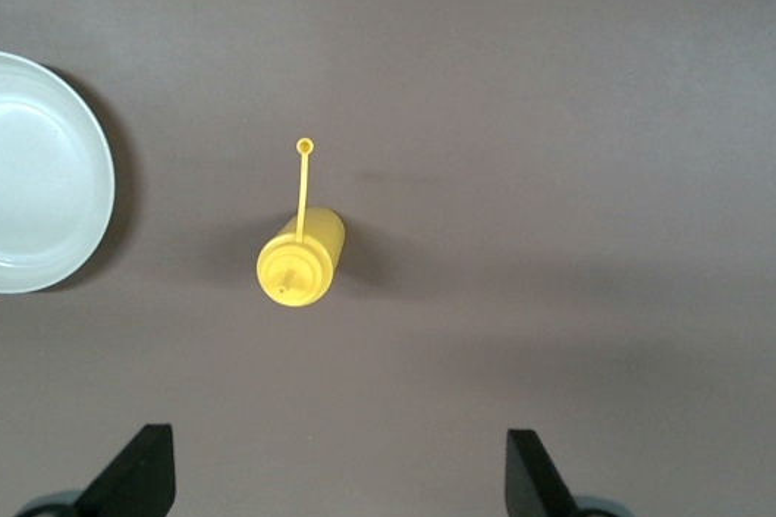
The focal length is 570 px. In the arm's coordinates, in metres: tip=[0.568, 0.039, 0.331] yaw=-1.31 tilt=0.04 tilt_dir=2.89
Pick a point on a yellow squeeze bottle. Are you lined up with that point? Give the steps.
Yellow squeeze bottle: at (298, 260)
Spot straight below the gripper: (372, 247)
Error right in the picture ≈ -0.041 m
Error up in the picture ≈ 0.018 m (measured in the arm's xy plane; from this camera angle, the point appears below the landing spot)
Picture right, in the arm's axes = (cos(yaw), sin(yaw)) = (cos(-1.31), sin(-1.31)) = (0.258, -0.966)
Picture up, in the arm's axes = (-sin(yaw), cos(yaw)) = (0.966, 0.258)
Move = error right × picture right + error up × picture up = -0.041 × (0.258, -0.966) + 0.018 × (0.966, 0.258) = (0.007, 0.044) m
New position = tip + move = (0.568, 0.039) + (0.007, 0.044) = (0.575, 0.083) m
Distance to move = √(0.007² + 0.044²) = 0.045 m
Lined up (within 0.02 m)? 0.045 ≥ 0.02, so no
